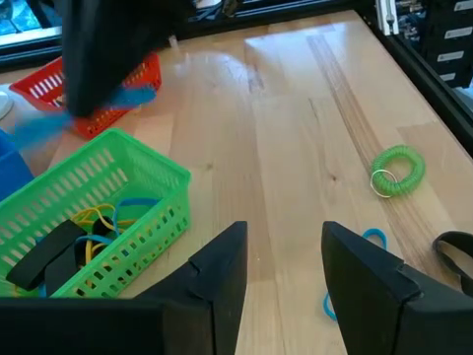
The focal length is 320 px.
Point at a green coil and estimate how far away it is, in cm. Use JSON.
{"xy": [390, 187], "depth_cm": 26.5}
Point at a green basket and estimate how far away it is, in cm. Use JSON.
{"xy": [116, 171], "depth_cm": 30.1}
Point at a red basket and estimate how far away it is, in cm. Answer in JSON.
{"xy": [39, 87], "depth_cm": 40.2}
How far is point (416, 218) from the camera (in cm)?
25.4
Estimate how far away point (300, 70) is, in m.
0.42
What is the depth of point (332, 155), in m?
0.31
